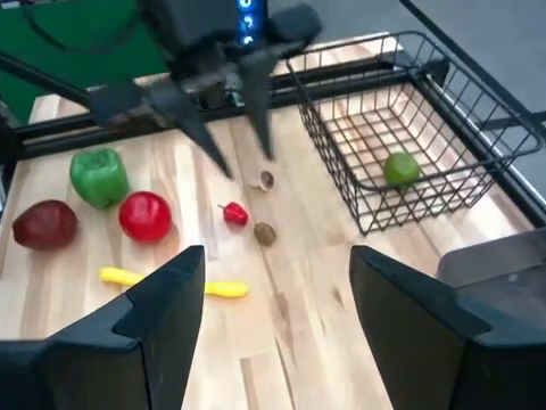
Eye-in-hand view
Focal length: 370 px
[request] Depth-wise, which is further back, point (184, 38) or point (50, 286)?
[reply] Of point (184, 38) and point (50, 286), the one sitting further away is point (50, 286).
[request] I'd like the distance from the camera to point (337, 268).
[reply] The camera is separated from point (337, 268) by 0.47 meters.
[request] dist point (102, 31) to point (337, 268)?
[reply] Going straight from point (102, 31) to point (337, 268) covers 1.33 meters.
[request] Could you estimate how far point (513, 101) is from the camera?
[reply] The depth at point (513, 101) is 1.96 meters.
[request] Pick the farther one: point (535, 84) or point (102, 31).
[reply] Ranking point (535, 84) and point (102, 31) by depth, the farther comes out as point (535, 84).
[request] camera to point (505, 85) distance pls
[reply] Point (505, 85) appears at a camera distance of 2.06 meters.
